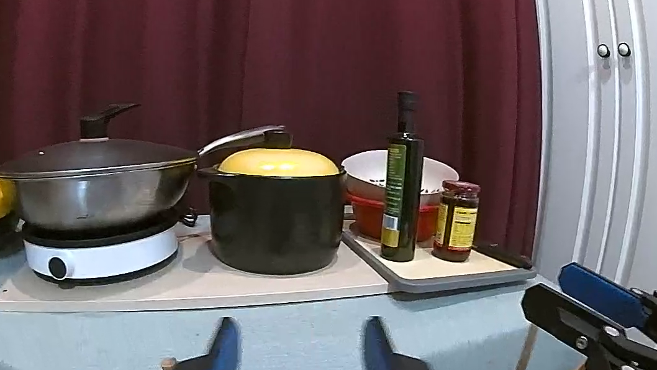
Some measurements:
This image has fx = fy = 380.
Quick check: how far is the tray at (426, 273) from the jar at (461, 198)? No need to be exact.
=> Approx. 14 cm
What's the overall length of the jar at (461, 198)? No need to be exact.
=> Approx. 13 cm
Depth of the jar at (461, 198) from the viewer? No need to be exact.
=> Approx. 58 cm
